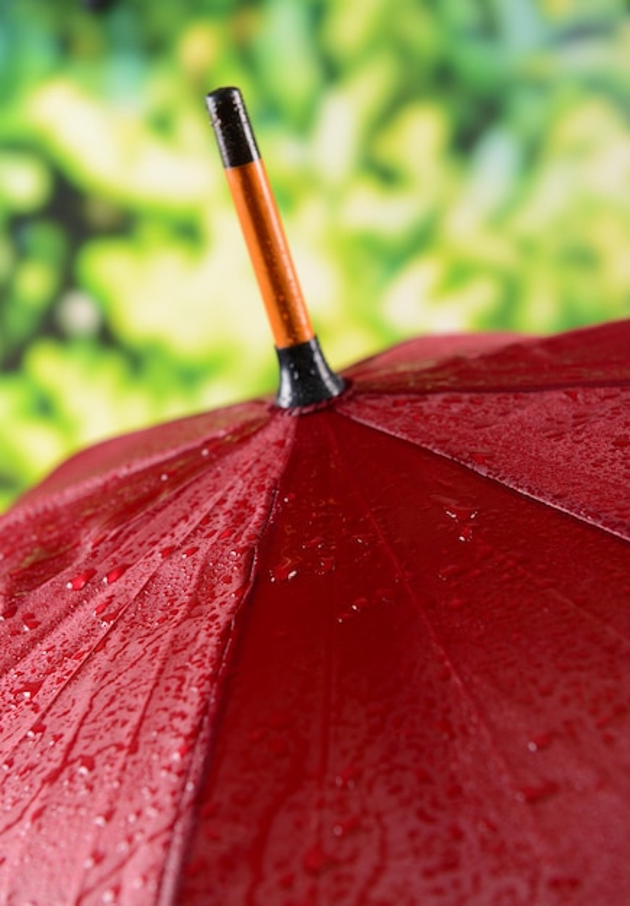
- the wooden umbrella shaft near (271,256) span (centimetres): 9.2
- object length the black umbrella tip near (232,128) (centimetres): 2.1
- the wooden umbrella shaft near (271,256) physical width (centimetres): 1.0
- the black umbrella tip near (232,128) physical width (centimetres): 1.0
